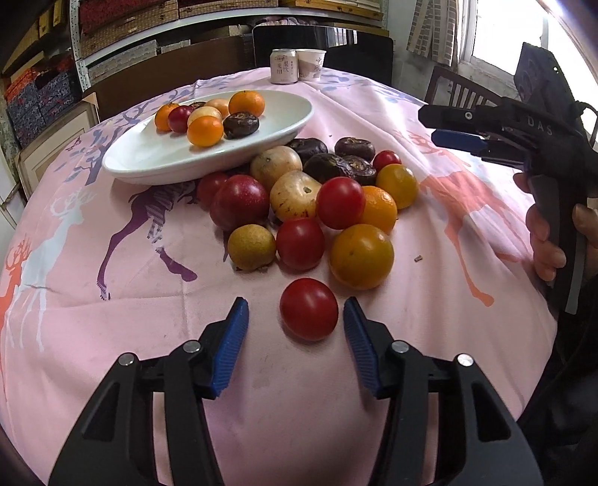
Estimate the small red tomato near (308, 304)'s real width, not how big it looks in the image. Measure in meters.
0.031

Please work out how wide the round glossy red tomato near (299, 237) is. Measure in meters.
0.028

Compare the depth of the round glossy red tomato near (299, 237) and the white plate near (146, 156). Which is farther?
white plate

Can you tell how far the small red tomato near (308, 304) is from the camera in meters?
0.103

